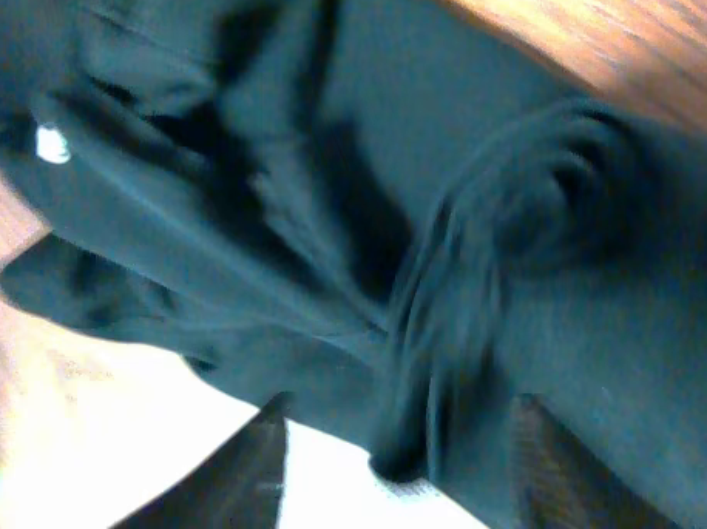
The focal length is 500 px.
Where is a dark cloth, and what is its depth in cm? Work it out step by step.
Pixel: (360, 213)
Edge pixels: (354, 442), (530, 59)
Span in pixels = sqrt((530 - 354)**2 + (442 - 59)**2) = 422 px
Actual span ~ 16.7 cm
Depth = focal length * actual span / span in pixels = 500 * 16.7 / 422 = 19.8 cm
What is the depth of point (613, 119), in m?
0.162
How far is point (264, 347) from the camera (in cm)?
20.5
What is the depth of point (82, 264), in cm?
21.4
